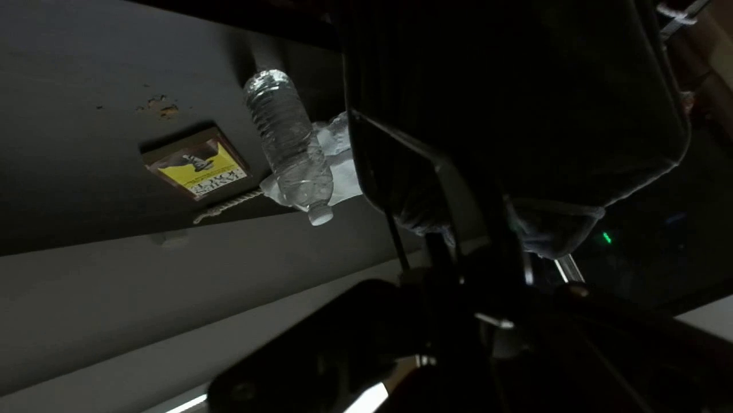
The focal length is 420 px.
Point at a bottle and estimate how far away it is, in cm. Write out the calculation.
Location: (292, 143)
Edge pixels: (267, 158), (316, 137)
Apparent size = √((316 - 267)² + (158 - 137)²) = 53 px
Real size ≈ 6.5 cm
Distance from the camera = focal length × real size / apparent size = 420 × 6.5 / 53 = 51.5 cm
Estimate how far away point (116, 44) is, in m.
0.375
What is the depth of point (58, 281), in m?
0.980
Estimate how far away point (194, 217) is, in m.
0.824
